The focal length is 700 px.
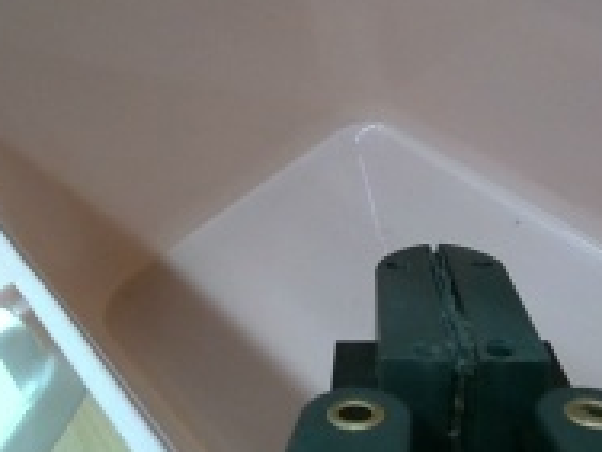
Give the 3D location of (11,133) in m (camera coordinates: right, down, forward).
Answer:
(-0.084, -0.027, 0.215)

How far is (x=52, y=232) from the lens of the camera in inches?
9.30

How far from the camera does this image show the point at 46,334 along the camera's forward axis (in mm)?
102

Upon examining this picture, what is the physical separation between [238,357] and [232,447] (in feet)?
0.108

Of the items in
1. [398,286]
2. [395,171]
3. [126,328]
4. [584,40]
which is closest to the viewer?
[398,286]

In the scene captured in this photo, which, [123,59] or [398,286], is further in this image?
[123,59]

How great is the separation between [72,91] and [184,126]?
0.044 meters

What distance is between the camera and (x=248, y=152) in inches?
11.00

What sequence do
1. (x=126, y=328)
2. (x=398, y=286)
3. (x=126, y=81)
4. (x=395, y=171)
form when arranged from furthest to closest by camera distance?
(x=395, y=171) > (x=126, y=328) > (x=126, y=81) > (x=398, y=286)

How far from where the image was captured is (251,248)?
273 millimetres

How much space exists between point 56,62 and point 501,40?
0.136 metres

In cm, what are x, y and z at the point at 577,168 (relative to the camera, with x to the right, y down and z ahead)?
(9.1, -1.9, 22.0)

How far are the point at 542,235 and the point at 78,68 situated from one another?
163 millimetres

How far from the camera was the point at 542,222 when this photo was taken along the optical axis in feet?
0.797

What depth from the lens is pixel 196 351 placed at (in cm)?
24.3

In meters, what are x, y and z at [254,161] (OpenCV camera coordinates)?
(-0.018, -0.025, 0.285)

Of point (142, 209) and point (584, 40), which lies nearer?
point (584, 40)

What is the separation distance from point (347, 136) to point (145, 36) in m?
0.102

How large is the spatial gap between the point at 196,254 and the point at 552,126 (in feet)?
0.458

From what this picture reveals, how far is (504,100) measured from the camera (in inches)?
9.09

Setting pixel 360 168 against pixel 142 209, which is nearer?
pixel 142 209

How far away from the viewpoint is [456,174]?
26.7 cm

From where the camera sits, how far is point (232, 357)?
239mm
